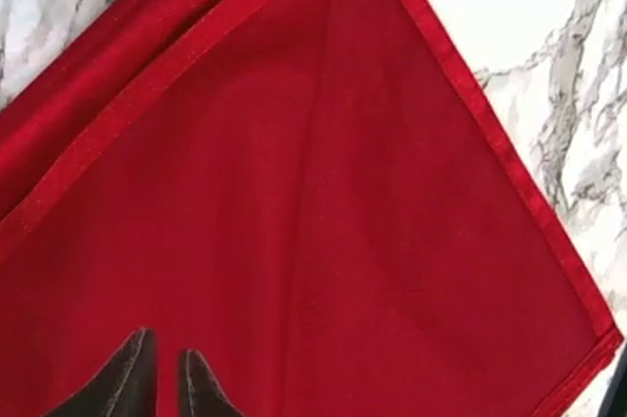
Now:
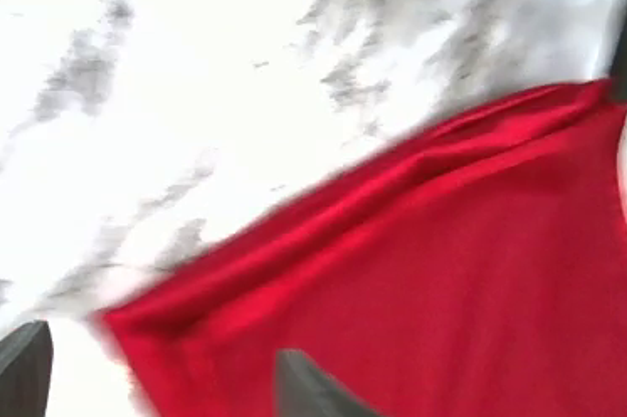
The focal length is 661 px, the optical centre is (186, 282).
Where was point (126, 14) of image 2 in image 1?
out of view
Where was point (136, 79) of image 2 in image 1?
out of view
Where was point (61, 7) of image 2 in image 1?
out of view
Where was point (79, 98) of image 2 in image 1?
out of view
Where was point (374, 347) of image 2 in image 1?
hidden
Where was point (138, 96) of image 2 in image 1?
out of view
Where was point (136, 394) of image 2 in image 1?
out of view
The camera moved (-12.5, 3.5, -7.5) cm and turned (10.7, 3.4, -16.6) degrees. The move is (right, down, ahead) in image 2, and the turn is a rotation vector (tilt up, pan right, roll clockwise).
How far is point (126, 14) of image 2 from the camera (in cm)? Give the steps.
Match in image 1: out of view, so can't triangulate
Depth ≈ 22.0 cm
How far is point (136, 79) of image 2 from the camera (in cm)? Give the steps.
Match in image 1: out of view, so can't triangulate
Depth ≈ 22.4 cm
